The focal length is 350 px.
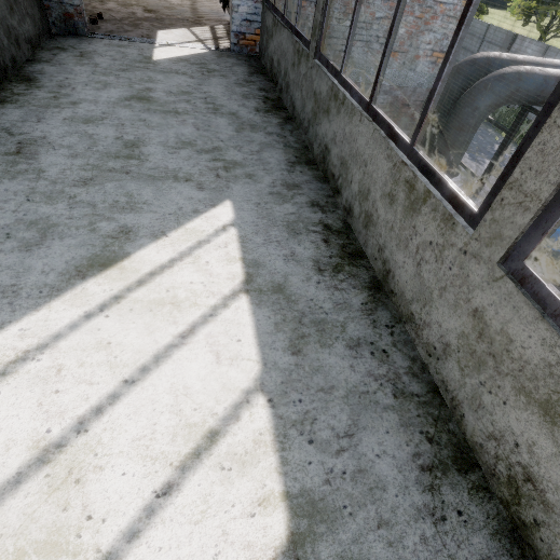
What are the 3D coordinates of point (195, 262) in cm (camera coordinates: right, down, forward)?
(-59, -12, 245)

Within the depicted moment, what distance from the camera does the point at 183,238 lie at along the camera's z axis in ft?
8.57

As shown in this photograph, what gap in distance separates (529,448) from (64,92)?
5.44 metres

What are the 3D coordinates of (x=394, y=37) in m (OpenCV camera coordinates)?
(0.77, -1.64, 2.32)

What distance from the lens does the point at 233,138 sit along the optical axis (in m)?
3.92

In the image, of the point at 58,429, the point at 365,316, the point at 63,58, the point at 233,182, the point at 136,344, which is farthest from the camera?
the point at 63,58

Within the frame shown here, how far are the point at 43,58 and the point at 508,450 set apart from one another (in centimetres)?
670

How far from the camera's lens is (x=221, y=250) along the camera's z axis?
257cm

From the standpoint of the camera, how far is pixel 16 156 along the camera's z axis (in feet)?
10.2

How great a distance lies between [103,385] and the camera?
1753mm

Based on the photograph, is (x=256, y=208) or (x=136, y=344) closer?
(x=136, y=344)

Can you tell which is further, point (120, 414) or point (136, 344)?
point (136, 344)

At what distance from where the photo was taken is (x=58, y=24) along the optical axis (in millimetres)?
5708

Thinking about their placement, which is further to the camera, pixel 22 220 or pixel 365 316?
pixel 22 220

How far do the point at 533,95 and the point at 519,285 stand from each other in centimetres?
631

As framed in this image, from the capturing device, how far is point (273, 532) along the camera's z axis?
4.63ft

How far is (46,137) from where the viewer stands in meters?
3.40

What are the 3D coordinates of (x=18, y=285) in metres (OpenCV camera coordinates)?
(-1.58, 0.03, 2.12)

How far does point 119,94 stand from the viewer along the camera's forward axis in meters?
4.37

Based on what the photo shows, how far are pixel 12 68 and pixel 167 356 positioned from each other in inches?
189

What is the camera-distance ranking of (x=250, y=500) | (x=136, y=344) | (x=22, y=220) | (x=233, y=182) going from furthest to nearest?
(x=233, y=182), (x=22, y=220), (x=136, y=344), (x=250, y=500)

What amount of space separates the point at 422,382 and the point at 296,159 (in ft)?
8.83

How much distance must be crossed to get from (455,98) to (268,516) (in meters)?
7.51
